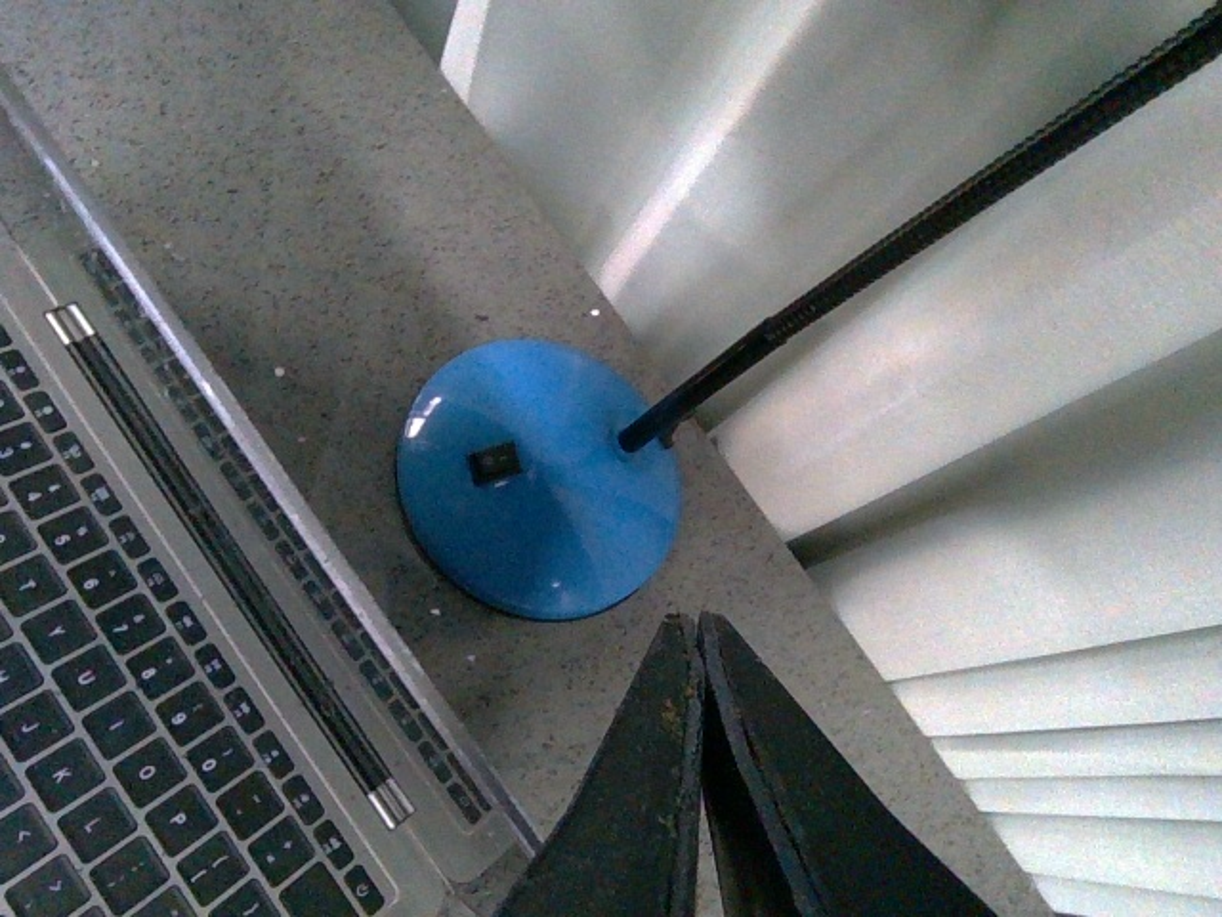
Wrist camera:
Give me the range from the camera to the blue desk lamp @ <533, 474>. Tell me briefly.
Approximately 34.2 cm.
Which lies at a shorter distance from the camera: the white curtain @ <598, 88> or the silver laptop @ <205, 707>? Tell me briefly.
The silver laptop is in front.
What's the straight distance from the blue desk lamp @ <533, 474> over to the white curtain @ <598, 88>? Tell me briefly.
Roughly 23.0 cm.
